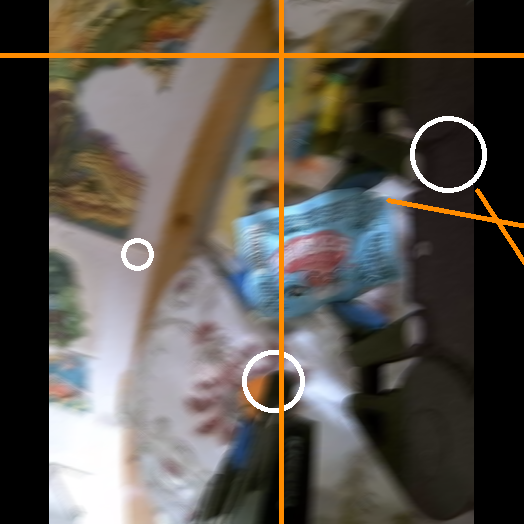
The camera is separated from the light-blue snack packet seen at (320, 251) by 5.2 in.
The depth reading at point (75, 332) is 20.3 in.
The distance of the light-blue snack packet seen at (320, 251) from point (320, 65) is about 10.1 in.
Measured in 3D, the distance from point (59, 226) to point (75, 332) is 9.6 in.
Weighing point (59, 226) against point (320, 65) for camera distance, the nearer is point (320, 65).
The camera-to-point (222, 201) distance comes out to 17.6 in.
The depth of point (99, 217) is 18.1 in.
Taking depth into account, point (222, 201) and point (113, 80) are 12.7 in apart.
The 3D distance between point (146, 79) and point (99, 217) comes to 10.8 in.
